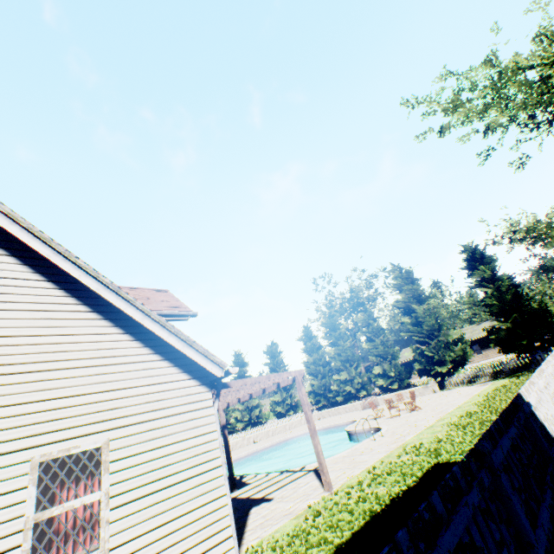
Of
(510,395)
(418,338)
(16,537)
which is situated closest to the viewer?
(16,537)

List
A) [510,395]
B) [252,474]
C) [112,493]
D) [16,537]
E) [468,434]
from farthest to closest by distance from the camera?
[510,395] → [252,474] → [468,434] → [112,493] → [16,537]

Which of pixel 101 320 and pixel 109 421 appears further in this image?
pixel 101 320

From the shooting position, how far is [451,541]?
2102 millimetres

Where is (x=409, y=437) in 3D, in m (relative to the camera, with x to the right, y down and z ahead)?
(5.18, 6.25, 10.79)

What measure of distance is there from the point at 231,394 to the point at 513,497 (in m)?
7.06

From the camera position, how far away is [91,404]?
16.2 ft

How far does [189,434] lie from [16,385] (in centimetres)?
308

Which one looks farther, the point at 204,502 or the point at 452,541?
the point at 204,502

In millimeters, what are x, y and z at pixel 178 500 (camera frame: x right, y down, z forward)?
(-1798, 4096, 5070)

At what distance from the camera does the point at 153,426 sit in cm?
539

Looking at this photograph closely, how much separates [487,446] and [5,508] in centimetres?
633

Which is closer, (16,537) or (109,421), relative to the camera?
(16,537)

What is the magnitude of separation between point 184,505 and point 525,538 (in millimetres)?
5040

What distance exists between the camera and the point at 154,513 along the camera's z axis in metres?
4.77

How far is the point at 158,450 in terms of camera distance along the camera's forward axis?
525cm

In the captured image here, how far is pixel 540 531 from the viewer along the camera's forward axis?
3.13 meters

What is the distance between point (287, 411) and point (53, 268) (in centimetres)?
3867

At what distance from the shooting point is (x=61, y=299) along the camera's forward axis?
544 cm

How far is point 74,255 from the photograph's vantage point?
18.1 feet

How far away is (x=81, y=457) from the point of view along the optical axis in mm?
4809

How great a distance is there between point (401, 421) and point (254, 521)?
11.3 meters

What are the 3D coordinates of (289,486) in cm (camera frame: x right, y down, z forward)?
(40, 671, 886)
